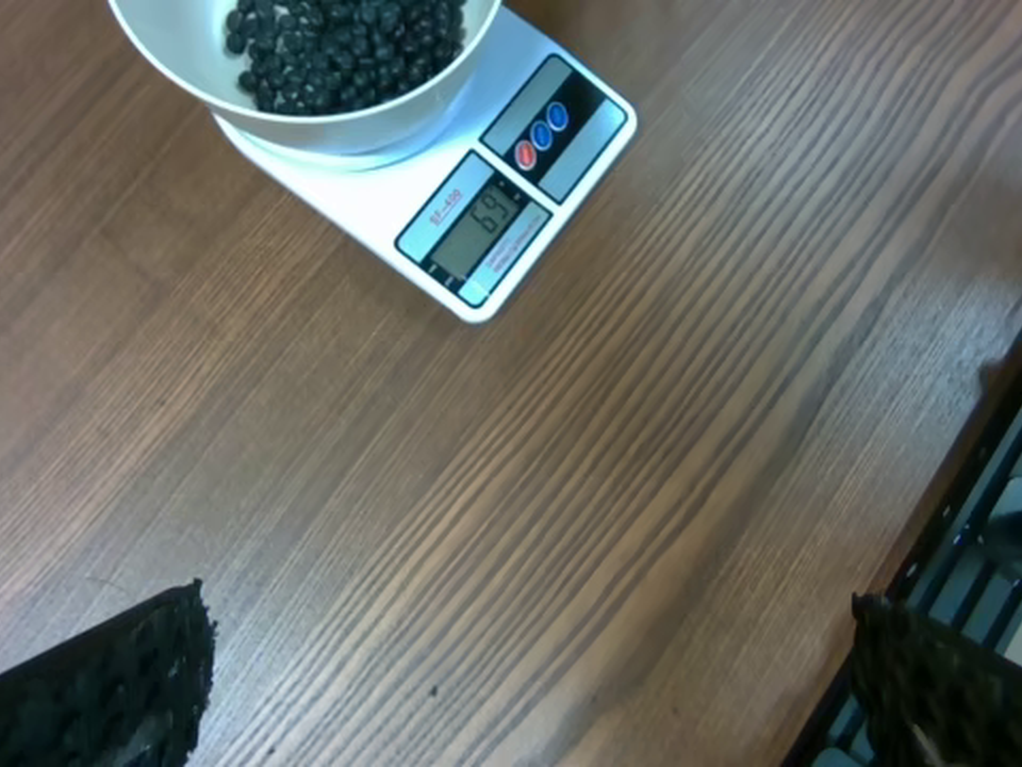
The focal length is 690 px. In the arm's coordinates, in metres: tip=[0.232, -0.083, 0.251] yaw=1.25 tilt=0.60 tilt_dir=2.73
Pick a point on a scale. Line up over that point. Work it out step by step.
Scale: pixel (463, 199)
Going straight down, the gripper lands at: (513, 523)
Error right in the picture ≈ -0.029 m
Error up in the picture ≈ 0.165 m
Picture right, in the arm's axes = (cos(yaw), sin(yaw)) = (cos(1.25), sin(1.25)) = (0.315, 0.949)
Picture up, in the arm's axes = (-sin(yaw), cos(yaw)) = (-0.949, 0.315)
Move = error right × picture right + error up × picture up = -0.029 × (0.315, 0.949) + 0.165 × (-0.949, 0.315) = (-0.166, 0.024) m
Target = tip + move = (0.232, -0.083) + (-0.166, 0.024) = (0.066, -0.059) m
Length of the move = √((-0.166)² + 0.024²) = 0.168 m
Lined up before moving (within 0.02 m)? 0.168 ≥ 0.02, so no
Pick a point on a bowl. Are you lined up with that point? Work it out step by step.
Bowl: pixel (192, 56)
Going straight down, the gripper lands at: (513, 523)
Error right in the picture ≈ -0.149 m
Error up in the picture ≈ 0.210 m
Picture right, in the arm's axes = (cos(yaw), sin(yaw)) = (cos(1.25), sin(1.25)) = (0.315, 0.949)
Picture up, in the arm's axes = (-sin(yaw), cos(yaw)) = (-0.949, 0.315)
Move = error right × picture right + error up × picture up = -0.149 × (0.315, 0.949) + 0.210 × (-0.949, 0.315) = (-0.246, -0.075) m
Target = tip + move = (0.232, -0.083) + (-0.246, -0.075) = (-0.014, -0.158) m
Length of the move = √((-0.246)² + (-0.075)²) = 0.257 m
Lined up (within 0.02 m)? 0.257 ≥ 0.02, so no
